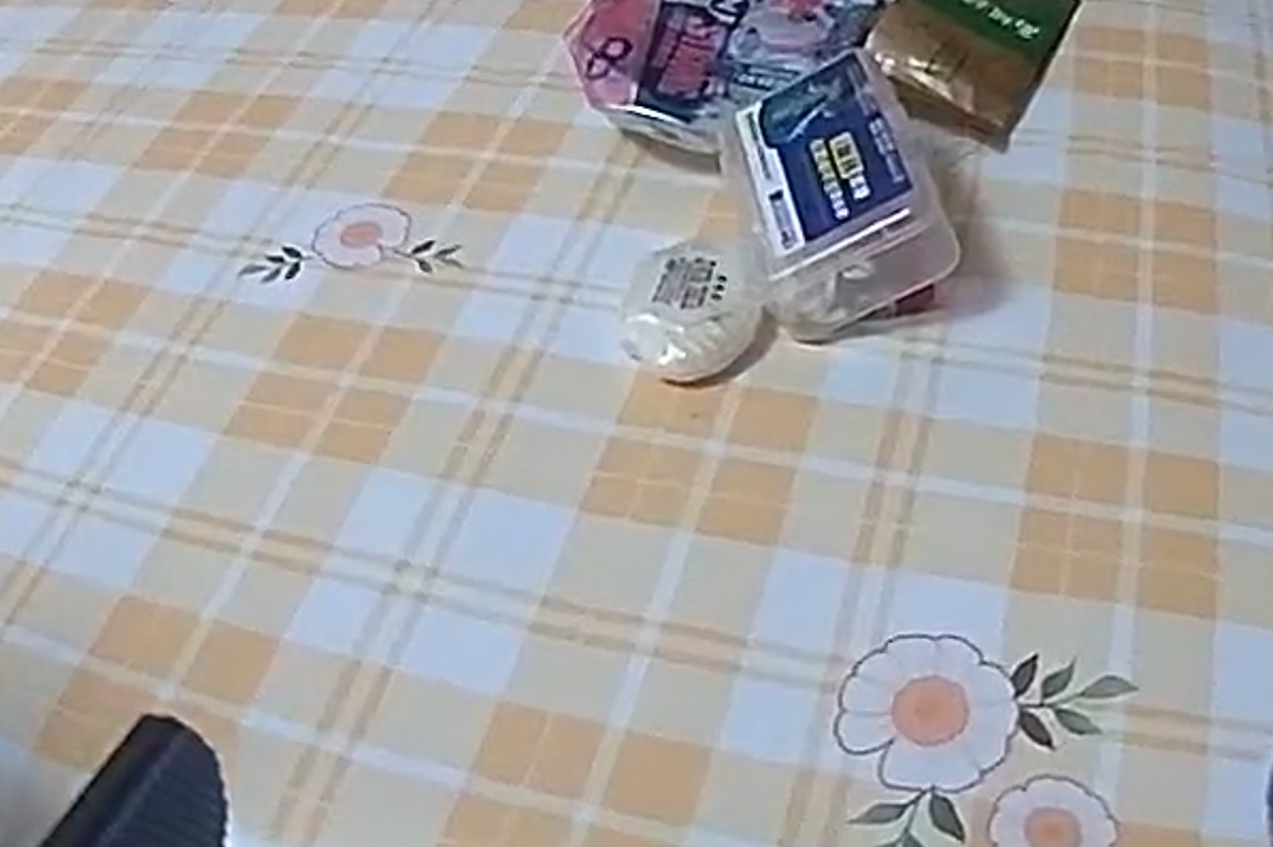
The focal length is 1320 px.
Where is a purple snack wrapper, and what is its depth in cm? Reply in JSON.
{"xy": [722, 24], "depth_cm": 43.5}
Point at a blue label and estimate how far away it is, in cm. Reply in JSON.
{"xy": [839, 194], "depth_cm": 34.3}
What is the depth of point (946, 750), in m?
0.271
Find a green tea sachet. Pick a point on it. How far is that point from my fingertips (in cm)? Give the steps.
Where the fingertips would meet: pixel (763, 728), depth ≈ 12.9 cm
Green tea sachet: pixel (982, 35), depth ≈ 44.6 cm
Forward = object depth - fingertip depth = 44.6 - 12.9 = 31.7 cm
Right of the fingertips ≈ 7.9 cm
Down from the fingertips ≈ -15.3 cm
Distance = √(forward² + right² + down²) = √(31.7² + 7.9² + (-15.3)²) = 36.1 cm
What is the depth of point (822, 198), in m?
0.346
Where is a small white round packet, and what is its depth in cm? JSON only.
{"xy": [695, 311], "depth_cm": 34.6}
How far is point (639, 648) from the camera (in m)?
0.291
